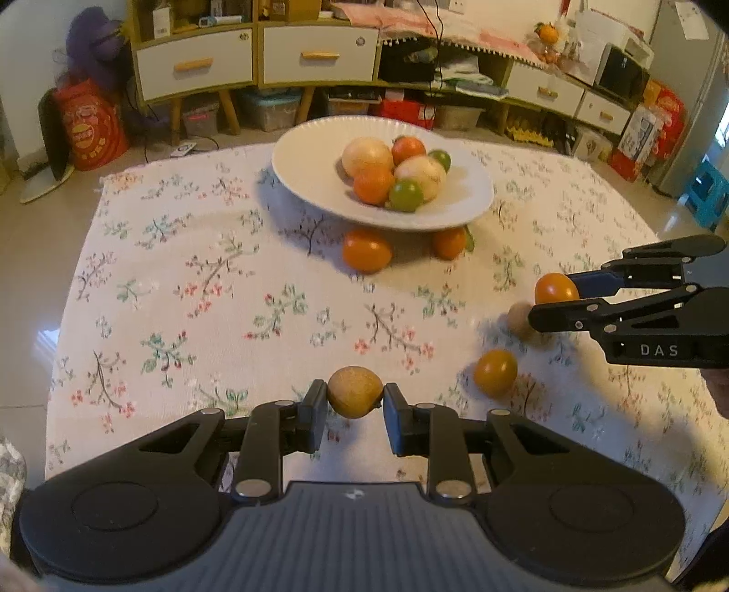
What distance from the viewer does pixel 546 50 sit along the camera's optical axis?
40.06 inches

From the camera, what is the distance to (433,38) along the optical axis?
821 millimetres

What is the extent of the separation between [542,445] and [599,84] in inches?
69.64

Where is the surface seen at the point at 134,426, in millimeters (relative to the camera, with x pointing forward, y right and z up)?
(164, -132, -69)

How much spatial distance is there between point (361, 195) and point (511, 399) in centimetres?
20.5

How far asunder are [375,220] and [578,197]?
1.181 ft

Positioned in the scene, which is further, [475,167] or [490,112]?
[490,112]

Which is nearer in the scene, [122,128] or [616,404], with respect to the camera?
[616,404]

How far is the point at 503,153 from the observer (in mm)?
428

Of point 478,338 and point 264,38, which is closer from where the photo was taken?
point 478,338

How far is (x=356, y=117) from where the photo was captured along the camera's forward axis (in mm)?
345

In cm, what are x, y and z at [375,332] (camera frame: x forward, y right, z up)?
(22.8, 1.4, -1.4)

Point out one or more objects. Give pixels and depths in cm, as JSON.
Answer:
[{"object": "flowered tablecloth", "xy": [182, 255], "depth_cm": 24.6}, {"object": "white bowl", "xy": [310, 182], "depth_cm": 28.3}, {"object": "small brown fruit", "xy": [354, 390], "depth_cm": 14.4}]

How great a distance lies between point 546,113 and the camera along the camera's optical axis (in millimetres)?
1273

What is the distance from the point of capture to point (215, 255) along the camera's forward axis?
0.820 feet

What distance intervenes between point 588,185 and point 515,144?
3.275 feet

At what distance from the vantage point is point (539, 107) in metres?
1.098

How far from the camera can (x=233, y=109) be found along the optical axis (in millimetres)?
928
